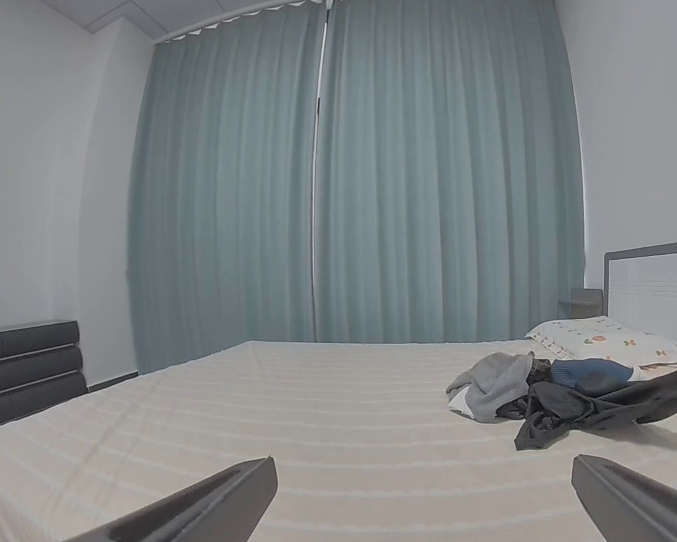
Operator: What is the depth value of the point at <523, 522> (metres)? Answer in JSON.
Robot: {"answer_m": 0.29}
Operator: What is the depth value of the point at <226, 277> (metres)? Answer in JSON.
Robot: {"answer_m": 2.21}
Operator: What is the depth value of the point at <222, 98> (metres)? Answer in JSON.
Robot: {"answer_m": 2.31}
